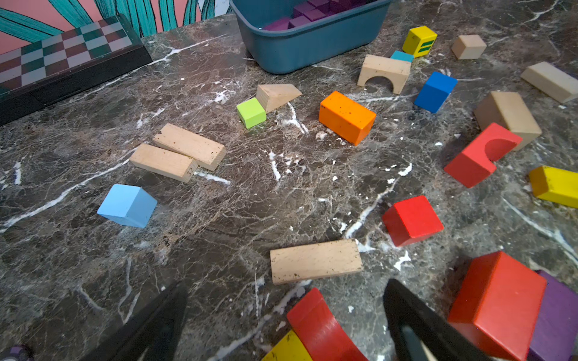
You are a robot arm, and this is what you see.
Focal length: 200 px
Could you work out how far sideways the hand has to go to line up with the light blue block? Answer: 144 millimeters left.
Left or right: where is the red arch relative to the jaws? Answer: Right.
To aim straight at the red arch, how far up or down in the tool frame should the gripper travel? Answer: 70 millimeters down.
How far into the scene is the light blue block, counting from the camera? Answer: ~187 millimeters.
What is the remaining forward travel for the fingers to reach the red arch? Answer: ~23 millimeters.
